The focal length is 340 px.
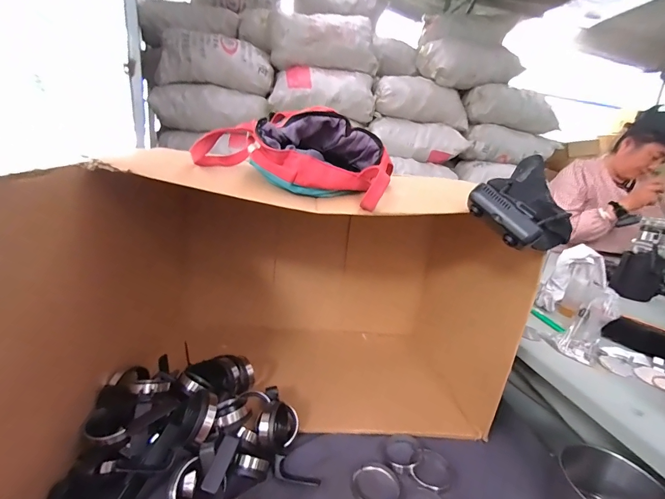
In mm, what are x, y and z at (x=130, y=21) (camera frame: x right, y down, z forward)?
(-1116, -1260, 1862)

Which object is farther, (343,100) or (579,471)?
(343,100)

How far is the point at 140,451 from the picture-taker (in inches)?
18.92

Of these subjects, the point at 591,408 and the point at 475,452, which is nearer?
the point at 591,408

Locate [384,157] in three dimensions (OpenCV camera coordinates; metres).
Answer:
(0.087, -0.154, 0.562)

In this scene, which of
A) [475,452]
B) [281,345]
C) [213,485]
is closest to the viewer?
[213,485]

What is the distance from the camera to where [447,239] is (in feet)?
2.779

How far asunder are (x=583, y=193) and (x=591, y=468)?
4.042 ft

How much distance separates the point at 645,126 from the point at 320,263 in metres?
1.422

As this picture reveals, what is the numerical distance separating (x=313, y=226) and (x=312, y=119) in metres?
0.365

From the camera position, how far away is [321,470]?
0.531m

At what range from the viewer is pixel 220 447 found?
44.8cm

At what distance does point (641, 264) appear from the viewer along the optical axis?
881 millimetres

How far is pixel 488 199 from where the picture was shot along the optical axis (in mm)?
447

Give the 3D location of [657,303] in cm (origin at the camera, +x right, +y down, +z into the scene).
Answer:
(89.1, 14.9, 92.4)

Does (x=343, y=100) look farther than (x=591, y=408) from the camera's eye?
Yes

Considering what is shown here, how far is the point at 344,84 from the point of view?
8.375 ft

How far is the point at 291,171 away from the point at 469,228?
0.516 meters

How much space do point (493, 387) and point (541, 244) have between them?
0.273 meters

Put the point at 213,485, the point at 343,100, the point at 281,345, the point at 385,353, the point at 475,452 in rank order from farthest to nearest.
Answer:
the point at 343,100 > the point at 385,353 > the point at 281,345 > the point at 475,452 > the point at 213,485

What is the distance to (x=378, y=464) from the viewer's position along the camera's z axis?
547mm

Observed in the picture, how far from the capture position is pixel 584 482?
49.9 centimetres

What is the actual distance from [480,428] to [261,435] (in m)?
0.398
